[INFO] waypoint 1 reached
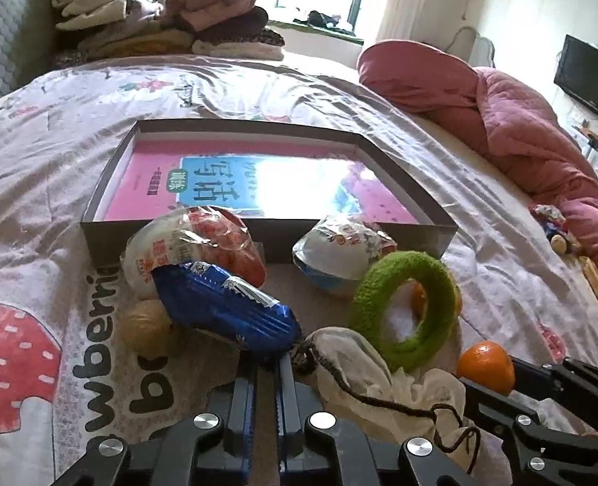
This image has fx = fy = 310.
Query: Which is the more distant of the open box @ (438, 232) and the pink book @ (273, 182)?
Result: the pink book
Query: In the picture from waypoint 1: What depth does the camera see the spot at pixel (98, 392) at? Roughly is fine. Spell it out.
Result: five inches
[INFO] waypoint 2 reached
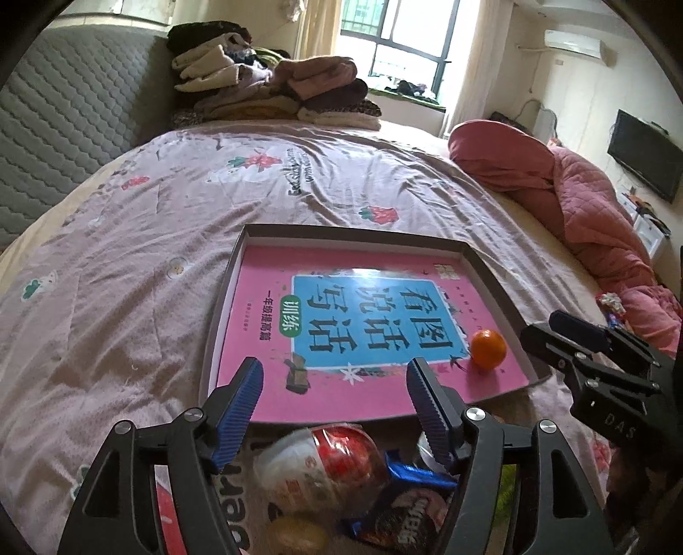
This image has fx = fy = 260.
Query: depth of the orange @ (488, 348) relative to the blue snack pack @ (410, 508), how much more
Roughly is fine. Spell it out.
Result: four inches
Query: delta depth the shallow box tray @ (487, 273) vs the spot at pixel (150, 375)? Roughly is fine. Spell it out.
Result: five inches
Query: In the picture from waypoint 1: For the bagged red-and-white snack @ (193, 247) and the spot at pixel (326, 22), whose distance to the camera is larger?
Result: the spot at pixel (326, 22)
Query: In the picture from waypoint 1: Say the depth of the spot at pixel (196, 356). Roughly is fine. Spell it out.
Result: six inches
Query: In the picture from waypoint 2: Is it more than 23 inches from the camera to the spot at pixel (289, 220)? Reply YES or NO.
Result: NO
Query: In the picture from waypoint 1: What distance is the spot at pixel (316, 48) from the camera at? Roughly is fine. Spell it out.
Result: one hundred one inches
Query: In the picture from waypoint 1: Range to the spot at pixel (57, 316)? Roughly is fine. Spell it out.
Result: five inches
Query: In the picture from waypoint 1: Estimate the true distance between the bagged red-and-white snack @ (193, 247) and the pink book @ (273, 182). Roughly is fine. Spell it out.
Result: seven inches
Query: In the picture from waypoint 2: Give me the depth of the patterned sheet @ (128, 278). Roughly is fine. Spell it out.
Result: nine inches
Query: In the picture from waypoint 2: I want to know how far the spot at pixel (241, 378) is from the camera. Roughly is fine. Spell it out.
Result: four inches
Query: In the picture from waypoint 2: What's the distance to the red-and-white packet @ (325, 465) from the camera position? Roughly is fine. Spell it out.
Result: four inches
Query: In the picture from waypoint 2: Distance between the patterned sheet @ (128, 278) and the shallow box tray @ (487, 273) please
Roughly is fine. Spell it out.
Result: seventeen inches
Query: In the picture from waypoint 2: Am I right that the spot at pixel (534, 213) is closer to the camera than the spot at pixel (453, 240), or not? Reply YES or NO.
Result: NO
